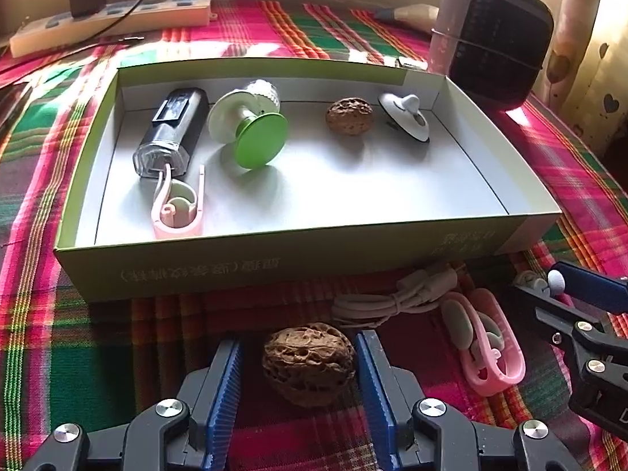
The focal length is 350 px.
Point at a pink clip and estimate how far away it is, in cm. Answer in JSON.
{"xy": [179, 208], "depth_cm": 14.5}
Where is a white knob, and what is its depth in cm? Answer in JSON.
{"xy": [405, 114], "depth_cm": 21.0}
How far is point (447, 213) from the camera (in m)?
0.19
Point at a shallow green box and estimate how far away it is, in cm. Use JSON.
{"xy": [299, 263], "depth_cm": 13.3}
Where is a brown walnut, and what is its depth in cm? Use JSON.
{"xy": [308, 366], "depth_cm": 10.4}
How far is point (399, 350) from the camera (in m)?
0.14
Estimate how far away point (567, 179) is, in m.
0.25
